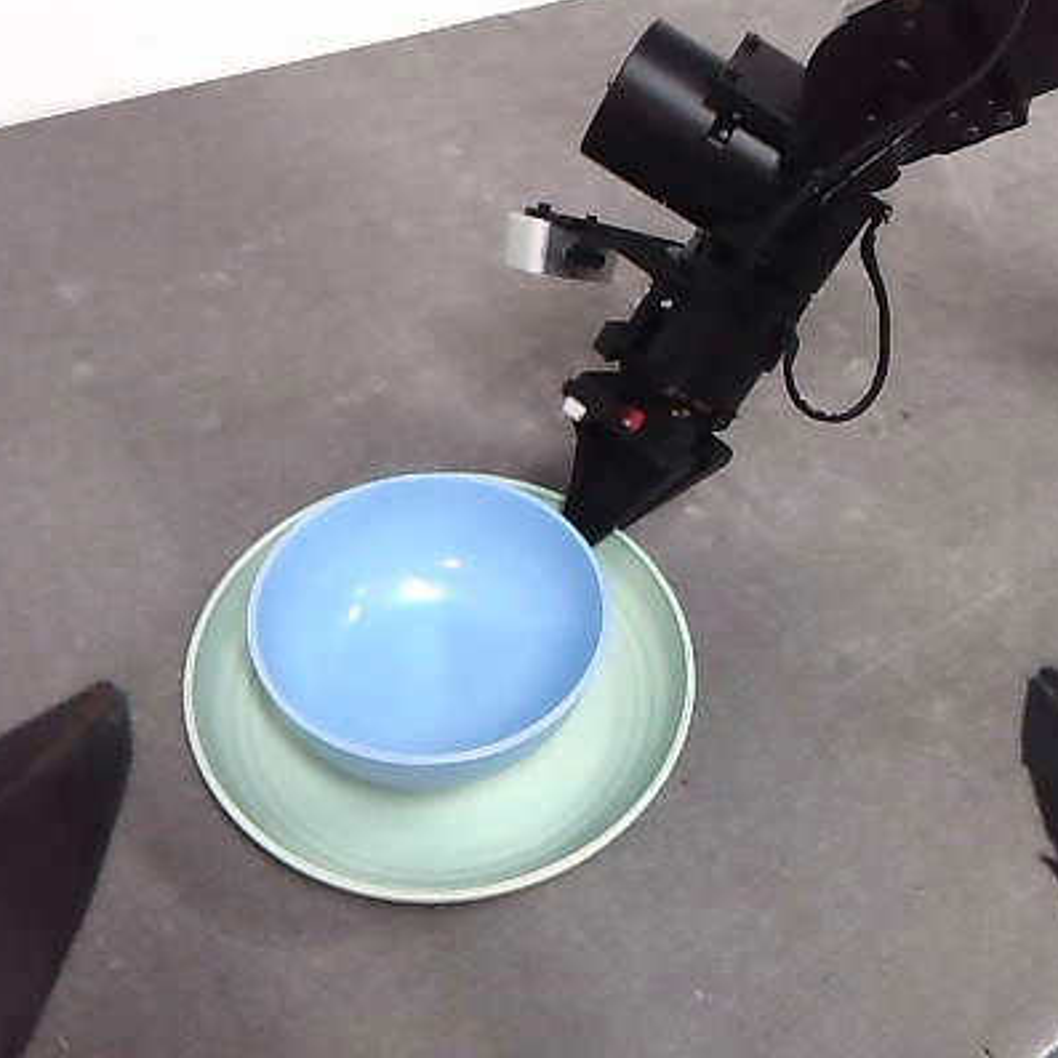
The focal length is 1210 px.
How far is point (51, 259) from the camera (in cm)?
70.4
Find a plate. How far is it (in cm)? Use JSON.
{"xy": [489, 838], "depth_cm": 44.7}
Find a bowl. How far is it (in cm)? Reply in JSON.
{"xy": [430, 606], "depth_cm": 50.6}
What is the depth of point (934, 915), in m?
0.45
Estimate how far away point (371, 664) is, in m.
0.48
